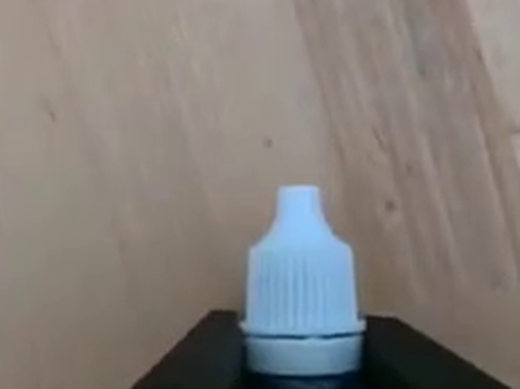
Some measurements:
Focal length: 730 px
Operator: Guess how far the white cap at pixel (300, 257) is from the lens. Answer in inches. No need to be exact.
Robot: The camera is 4 inches from the white cap at pixel (300, 257).
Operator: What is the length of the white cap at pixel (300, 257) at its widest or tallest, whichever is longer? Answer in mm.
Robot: Estimated 20 millimeters.
